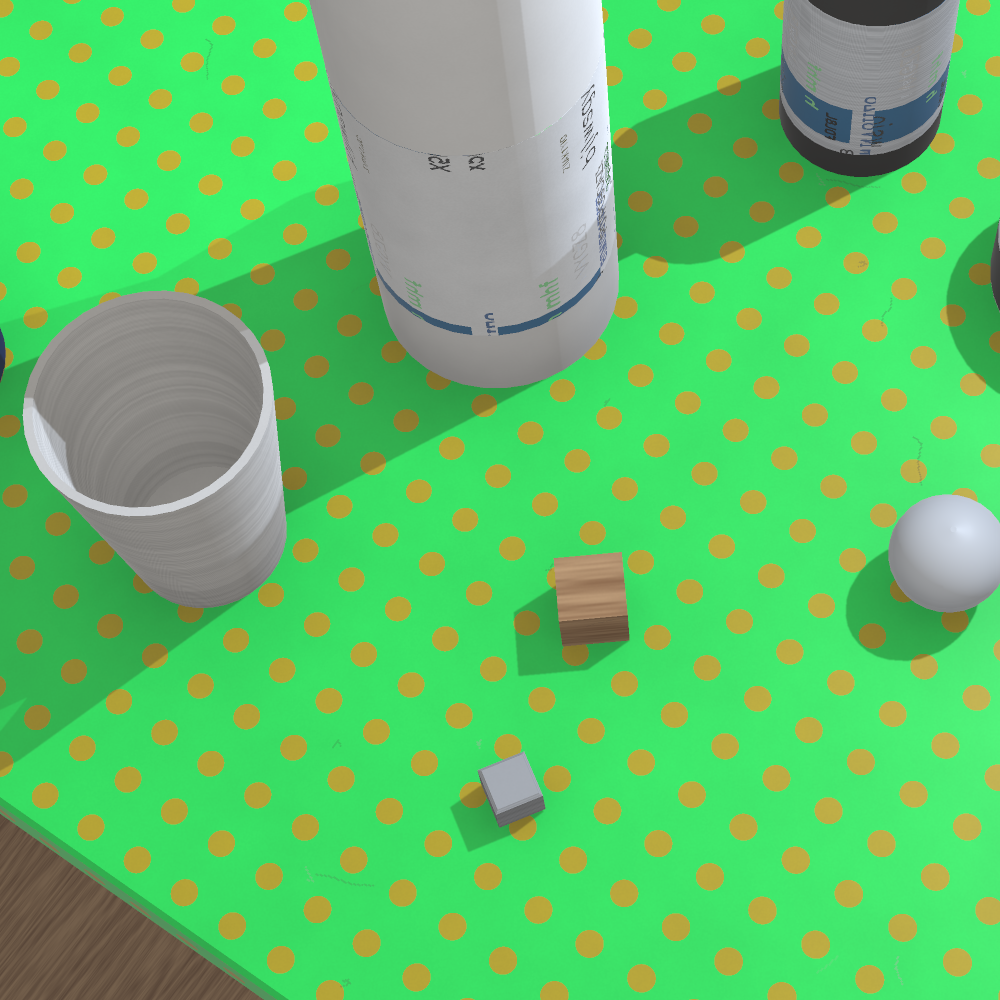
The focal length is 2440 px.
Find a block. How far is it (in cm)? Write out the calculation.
Location: (511, 789)
Edges: (500, 761), (523, 817)
Span in pixels = √((523 - 500)² + (817 - 761)²) = 61 px
Real span ≈ 2.0 cm
Distance from the camera = focal length · real span / span in pixels = 2440 · 2.0 / 61 = 80.0 cm
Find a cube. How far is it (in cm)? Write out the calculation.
Location: (591, 599)
Edges: (587, 555), (595, 643)
Span in pixels = √((595 - 587)² + (643 - 555)²) = 88 px
Real span ≈ 3.2 cm
Distance from the camera = focal length · real span / span in pixels = 2440 · 3.2 / 88 = 88.7 cm
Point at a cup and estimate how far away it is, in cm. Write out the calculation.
Location: (165, 438)
Edges: (90, 524), (266, 358)
Span in pixels = √((266 - 90)² + (524 - 358)²) = 242 px
Real span ≈ 7.7 cm
Distance from the camera = focal length · real span / span in pixels = 2440 · 7.7 / 242 = 77.6 cm
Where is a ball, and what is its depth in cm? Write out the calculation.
Location: (946, 553)
Edges: (944, 494), (944, 611)
Span in pixels = 611 - 494 = 117 px
Real span ≈ 3.9 cm
Distance from the camera = focal length · real span / span in pixels = 2440 · 3.9 / 117 = 81.3 cm
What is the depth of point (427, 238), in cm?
79.7
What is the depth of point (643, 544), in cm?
85.7
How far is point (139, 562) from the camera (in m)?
0.815
